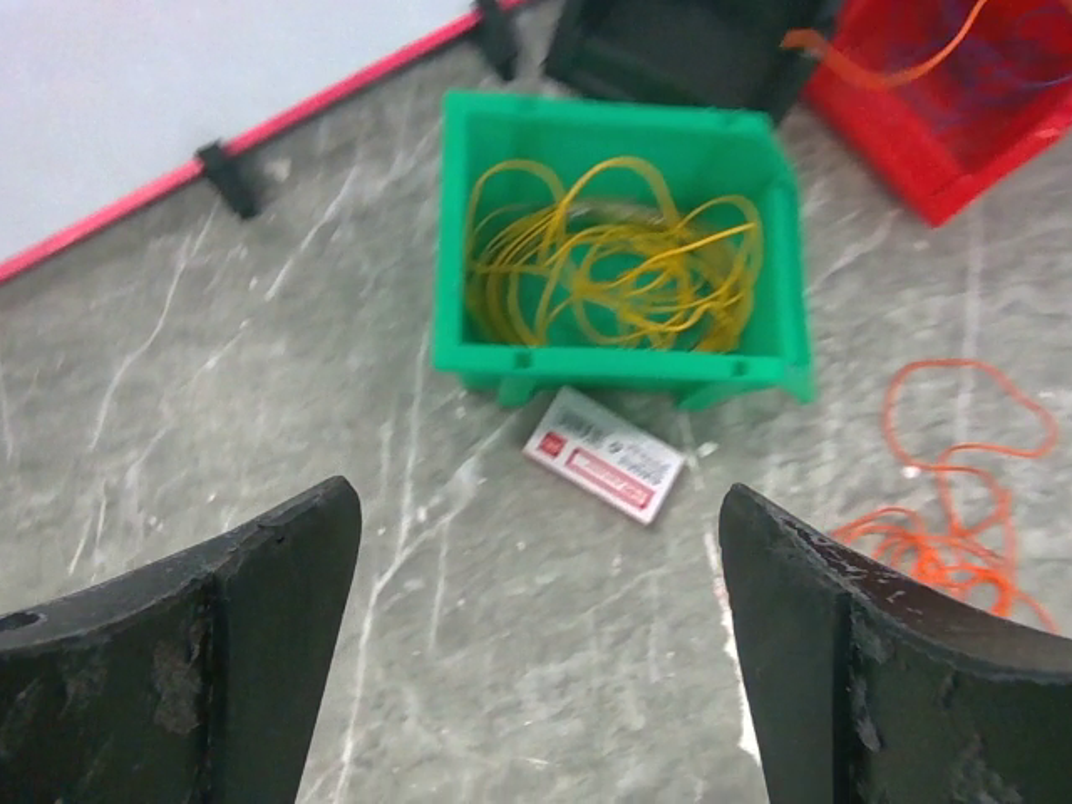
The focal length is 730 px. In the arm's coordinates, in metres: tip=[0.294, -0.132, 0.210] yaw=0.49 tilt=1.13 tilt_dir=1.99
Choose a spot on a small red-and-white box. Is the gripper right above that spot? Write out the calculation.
Small red-and-white box: pixel (587, 444)
Spot straight below the gripper: (490, 542)
Gap right in the image ≈ 0.042 m
Gap up in the image ≈ 0.045 m
Image right, in the arm's axes = (cos(yaw), sin(yaw)) = (cos(0.49), sin(0.49)) = (0.882, 0.471)
Image up, in the arm's axes = (-sin(yaw), cos(yaw)) = (-0.471, 0.882)
Move = gap right × image right + gap up × image up = 0.042 × (0.882, 0.471) + 0.045 × (-0.471, 0.882) = (0.016, 0.059) m
New position = tip + move = (0.294, -0.132) + (0.016, 0.059) = (0.310, -0.073) m
Length of the move = √(0.016² + 0.059²) = 0.061 m
Lined up (within 0.02 m)? 0.061 ≥ 0.02, so no
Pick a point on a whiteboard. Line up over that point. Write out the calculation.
Whiteboard: pixel (44, 104)
Spot straight below the gripper: (490, 542)
Gap right in the image ≈ -0.199 m
Gap up in the image ≈ 0.174 m
Image right, in the arm's axes = (cos(yaw), sin(yaw)) = (cos(0.49), sin(0.49)) = (0.882, 0.471)
Image up, in the arm's axes = (-sin(yaw), cos(yaw)) = (-0.471, 0.882)
Move = gap right × image right + gap up × image up = -0.199 × (0.882, 0.471) + 0.174 × (-0.471, 0.882) = (-0.257, 0.060) m
New position = tip + move = (0.294, -0.132) + (-0.257, 0.060) = (0.037, -0.072) m
Length of the move = √((-0.257)² + 0.060²) = 0.264 m
Lined up to begin with (within 0.02 m)? 0.264 ≥ 0.02, so no
